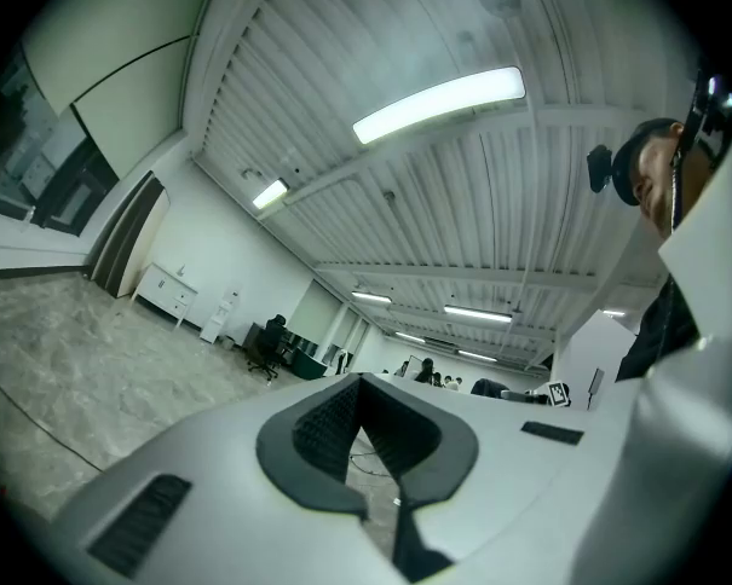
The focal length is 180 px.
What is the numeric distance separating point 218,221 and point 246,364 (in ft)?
10.127

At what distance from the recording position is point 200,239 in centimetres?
292.1

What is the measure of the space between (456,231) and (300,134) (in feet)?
7.435

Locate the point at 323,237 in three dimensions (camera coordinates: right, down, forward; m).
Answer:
(-0.884, -1.152, 3.676)

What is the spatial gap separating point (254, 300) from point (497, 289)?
5113 mm

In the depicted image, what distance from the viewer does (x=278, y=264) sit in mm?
4421

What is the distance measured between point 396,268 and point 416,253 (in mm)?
617

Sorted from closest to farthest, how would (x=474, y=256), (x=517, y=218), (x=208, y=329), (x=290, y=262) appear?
1. (x=517, y=218)
2. (x=474, y=256)
3. (x=208, y=329)
4. (x=290, y=262)

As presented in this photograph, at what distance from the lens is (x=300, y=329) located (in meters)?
5.258

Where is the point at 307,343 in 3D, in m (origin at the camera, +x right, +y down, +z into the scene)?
(-1.757, 1.579, 5.354)

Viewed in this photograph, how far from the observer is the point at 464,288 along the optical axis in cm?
321.4

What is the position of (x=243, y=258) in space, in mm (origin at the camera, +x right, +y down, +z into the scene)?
(-2818, -779, 3713)

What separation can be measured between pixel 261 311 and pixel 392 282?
328.0 cm

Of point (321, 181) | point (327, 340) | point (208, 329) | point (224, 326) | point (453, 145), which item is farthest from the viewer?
point (327, 340)

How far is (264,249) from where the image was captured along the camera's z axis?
4070 mm

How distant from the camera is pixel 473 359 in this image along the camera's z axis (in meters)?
5.458

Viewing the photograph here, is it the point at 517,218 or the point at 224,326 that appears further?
the point at 224,326

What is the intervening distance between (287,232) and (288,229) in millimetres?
215

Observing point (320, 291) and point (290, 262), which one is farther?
point (320, 291)

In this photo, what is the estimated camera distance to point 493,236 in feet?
6.405

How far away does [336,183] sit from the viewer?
2205 millimetres

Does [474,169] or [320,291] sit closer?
[474,169]

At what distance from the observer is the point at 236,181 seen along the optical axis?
9.750 ft
